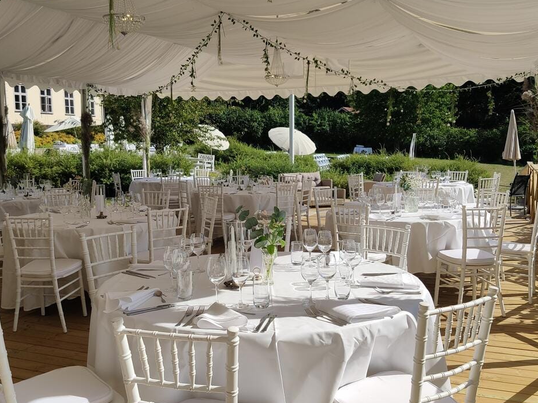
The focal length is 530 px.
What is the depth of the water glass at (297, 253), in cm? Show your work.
Opposite edges: (296, 240), (296, 266)
Actual size: about 16.7 cm
Apparent size = 266 - 240 = 26 px
Distance from the camera = focal length * actual size / apparent size = 530 * 16.7 / 26 = 340.4 cm
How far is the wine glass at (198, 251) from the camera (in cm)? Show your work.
Opposite edges: (196, 233), (200, 271)
Actual size: about 26.5 cm
Apparent size = sqrt((200 - 196)^2 + (271 - 233)^2) = 38 px
Distance from the camera = focal length * actual size / apparent size = 530 * 26.5 / 38 = 369.6 cm
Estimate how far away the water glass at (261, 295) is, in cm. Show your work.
Opposite edges: (261, 282), (261, 308)
Actual size: about 13.4 cm
Apparent size = 308 - 282 = 26 px
Distance from the camera = focal length * actual size / apparent size = 530 * 13.4 / 26 = 273.2 cm
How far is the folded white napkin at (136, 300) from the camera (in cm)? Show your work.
Opposite edges: (104, 303), (160, 297)
Actual size: about 28.4 cm
Apparent size = sqrt((160 - 104)^2 + (303 - 297)^2) = 56 px
Distance from the camera = focal length * actual size / apparent size = 530 * 28.4 / 56 = 268.8 cm
